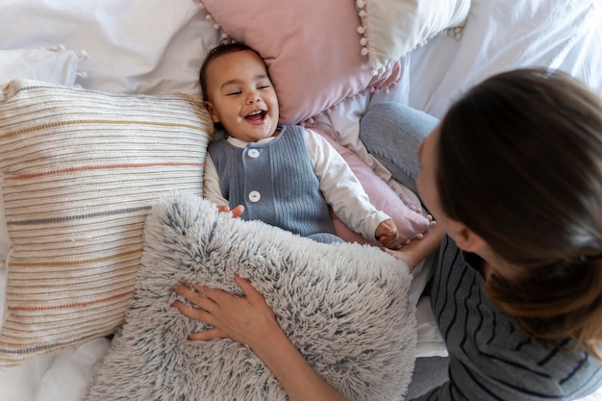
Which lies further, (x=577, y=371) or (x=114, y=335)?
(x=114, y=335)

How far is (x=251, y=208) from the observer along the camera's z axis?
3.36ft

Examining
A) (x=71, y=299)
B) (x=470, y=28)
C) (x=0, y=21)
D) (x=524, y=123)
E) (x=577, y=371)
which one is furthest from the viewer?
(x=470, y=28)

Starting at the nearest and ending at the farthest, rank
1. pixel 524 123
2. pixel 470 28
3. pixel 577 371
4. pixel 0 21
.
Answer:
1. pixel 524 123
2. pixel 577 371
3. pixel 0 21
4. pixel 470 28

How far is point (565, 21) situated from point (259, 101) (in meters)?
0.82

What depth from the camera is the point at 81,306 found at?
2.69ft

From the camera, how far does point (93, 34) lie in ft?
3.37

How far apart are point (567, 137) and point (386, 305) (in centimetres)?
44

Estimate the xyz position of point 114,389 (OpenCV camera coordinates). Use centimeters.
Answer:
(-35, 36, 83)

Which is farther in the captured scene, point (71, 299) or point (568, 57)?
point (568, 57)

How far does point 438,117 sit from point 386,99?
16cm

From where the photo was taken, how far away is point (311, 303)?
801mm

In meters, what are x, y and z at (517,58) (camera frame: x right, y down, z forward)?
(0.57, -0.37, 1.15)

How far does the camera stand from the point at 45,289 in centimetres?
79

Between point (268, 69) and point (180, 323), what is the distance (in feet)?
2.07

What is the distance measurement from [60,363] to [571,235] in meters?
0.93

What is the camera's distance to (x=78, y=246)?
0.80m

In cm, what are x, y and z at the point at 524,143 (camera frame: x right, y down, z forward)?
(27, -7, 52)

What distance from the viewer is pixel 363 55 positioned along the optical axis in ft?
3.51

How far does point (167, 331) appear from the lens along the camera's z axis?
0.86 m

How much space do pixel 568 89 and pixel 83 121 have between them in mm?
784

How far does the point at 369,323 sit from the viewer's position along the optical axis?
0.81 meters

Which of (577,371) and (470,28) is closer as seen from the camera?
(577,371)
